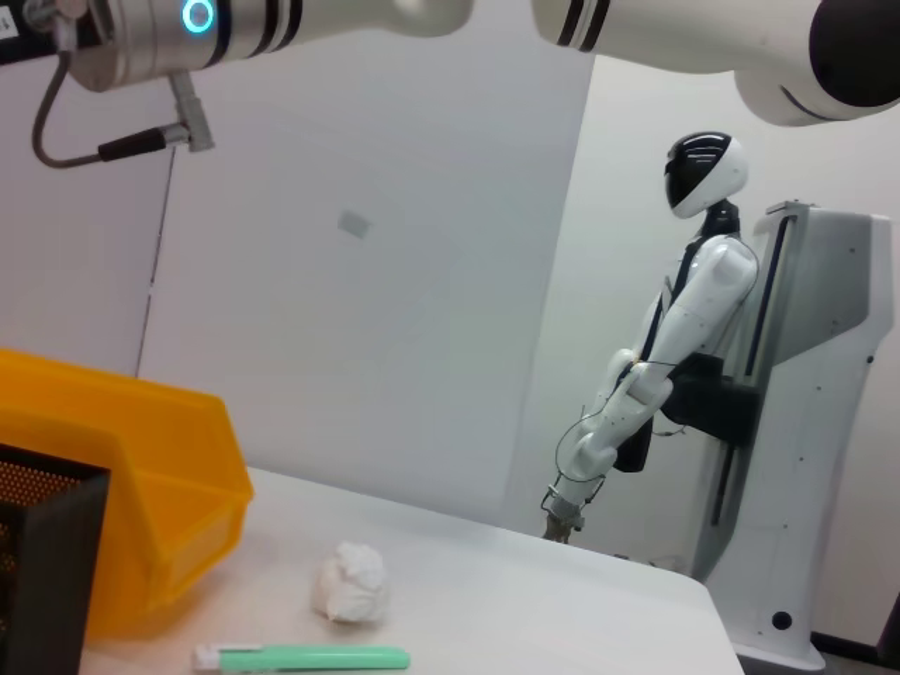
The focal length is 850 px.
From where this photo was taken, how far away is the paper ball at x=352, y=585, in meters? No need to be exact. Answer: It's 0.54 m away.
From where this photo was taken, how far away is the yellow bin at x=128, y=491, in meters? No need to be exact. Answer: It's 0.43 m away.
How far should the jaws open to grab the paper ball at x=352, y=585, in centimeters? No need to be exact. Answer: 4 cm or so.
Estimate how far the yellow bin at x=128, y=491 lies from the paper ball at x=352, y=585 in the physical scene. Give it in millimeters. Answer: I'd say 165 mm.
